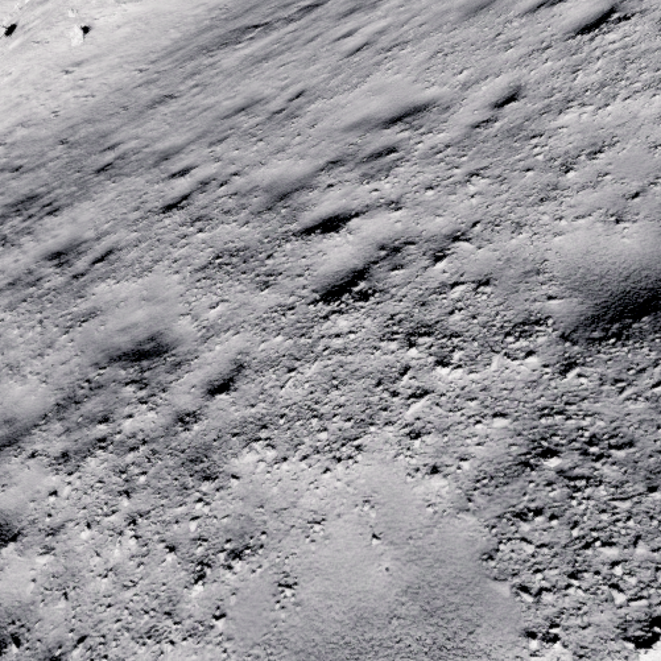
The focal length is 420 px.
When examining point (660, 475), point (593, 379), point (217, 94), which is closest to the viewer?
point (660, 475)

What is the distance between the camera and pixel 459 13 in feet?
21.2

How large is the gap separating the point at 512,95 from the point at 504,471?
162 inches

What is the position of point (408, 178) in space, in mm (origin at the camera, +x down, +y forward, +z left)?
(-1563, 4453, -829)

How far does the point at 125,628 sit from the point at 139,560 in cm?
40

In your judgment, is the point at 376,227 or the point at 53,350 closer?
the point at 376,227

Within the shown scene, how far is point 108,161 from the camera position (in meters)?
9.81

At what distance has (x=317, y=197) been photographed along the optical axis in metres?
5.03

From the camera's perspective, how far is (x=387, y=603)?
2.07 meters

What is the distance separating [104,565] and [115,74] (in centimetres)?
1647

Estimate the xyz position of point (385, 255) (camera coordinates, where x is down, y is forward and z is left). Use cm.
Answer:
(-67, 382, -51)

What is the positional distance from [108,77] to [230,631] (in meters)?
17.4

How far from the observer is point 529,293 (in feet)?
9.45

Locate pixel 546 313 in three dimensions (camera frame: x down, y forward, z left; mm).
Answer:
(-109, 2720, -1449)

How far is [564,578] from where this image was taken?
5.79ft

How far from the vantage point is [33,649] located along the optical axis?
280 cm

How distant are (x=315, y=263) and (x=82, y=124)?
12125 millimetres

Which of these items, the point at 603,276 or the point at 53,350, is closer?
the point at 603,276

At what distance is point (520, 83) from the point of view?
4.59 metres

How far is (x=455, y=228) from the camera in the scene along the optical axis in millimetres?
3636

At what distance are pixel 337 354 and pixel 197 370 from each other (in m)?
1.43

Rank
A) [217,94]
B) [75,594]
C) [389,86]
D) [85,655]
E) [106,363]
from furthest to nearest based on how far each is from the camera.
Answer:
[217,94] → [389,86] → [106,363] → [75,594] → [85,655]
